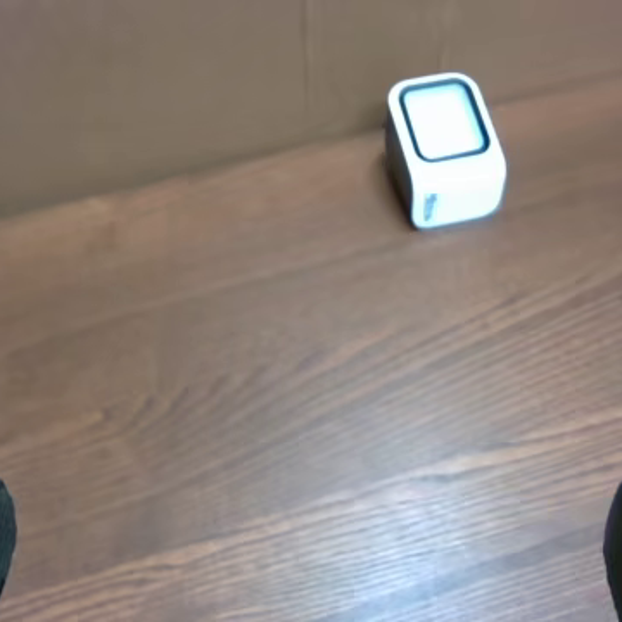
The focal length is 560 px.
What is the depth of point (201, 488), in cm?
41.3
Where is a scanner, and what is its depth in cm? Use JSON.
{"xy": [444, 147], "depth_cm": 51.1}
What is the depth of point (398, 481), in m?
0.410
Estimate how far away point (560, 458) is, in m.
0.414
